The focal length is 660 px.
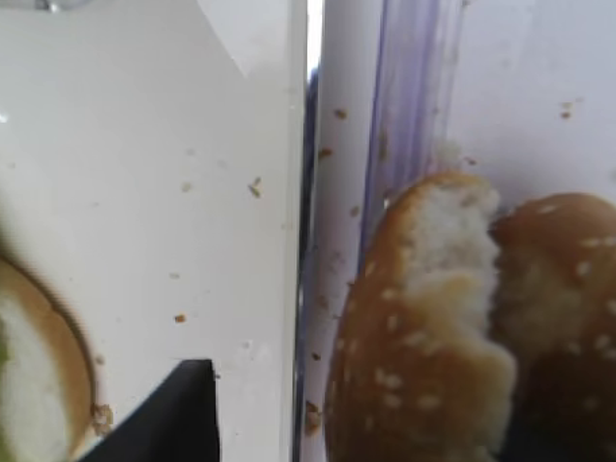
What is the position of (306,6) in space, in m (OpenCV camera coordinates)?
(0.000, -0.050, 0.147)

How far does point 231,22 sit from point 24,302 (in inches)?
3.85

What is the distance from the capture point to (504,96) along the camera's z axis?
0.149 meters

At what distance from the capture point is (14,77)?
16.8cm

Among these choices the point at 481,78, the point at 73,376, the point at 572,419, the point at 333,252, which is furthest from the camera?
the point at 73,376

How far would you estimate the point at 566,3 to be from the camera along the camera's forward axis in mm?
138

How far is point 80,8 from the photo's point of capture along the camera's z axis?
15.7 cm

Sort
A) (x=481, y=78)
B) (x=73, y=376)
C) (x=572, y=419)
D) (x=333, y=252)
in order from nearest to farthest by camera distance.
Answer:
1. (x=572, y=419)
2. (x=481, y=78)
3. (x=333, y=252)
4. (x=73, y=376)

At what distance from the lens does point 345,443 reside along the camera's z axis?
0.313 ft

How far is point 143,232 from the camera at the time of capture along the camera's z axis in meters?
0.181

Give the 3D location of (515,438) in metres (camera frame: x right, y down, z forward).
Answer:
(0.029, 0.029, 0.090)

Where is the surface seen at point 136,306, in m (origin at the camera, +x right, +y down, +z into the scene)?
(-0.050, 0.022, 0.193)

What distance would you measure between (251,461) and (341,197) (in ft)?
0.306

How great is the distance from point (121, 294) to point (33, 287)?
2.5 centimetres

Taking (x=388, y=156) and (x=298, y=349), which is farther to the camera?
(x=298, y=349)

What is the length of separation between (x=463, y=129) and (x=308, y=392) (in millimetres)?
91

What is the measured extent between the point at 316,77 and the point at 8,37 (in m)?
0.076

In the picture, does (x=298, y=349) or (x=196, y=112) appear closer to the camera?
(x=196, y=112)

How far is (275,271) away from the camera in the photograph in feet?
0.588

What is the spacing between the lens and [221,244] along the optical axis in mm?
178

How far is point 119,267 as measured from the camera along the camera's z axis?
0.188 meters

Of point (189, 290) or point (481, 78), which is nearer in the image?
point (481, 78)
